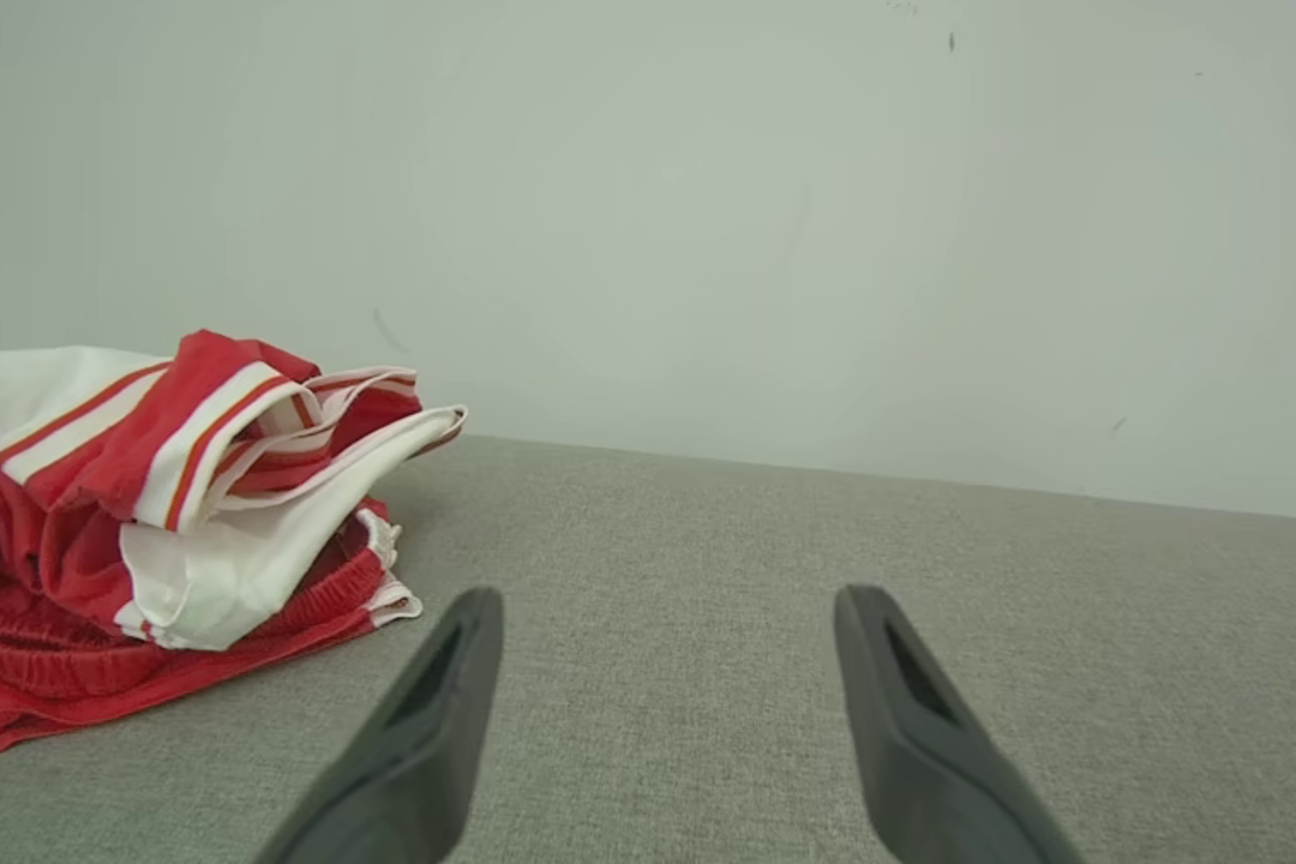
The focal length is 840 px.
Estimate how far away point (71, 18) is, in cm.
56.7
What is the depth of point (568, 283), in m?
0.61
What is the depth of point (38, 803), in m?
0.24
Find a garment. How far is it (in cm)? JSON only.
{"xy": [184, 564], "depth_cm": 25.0}
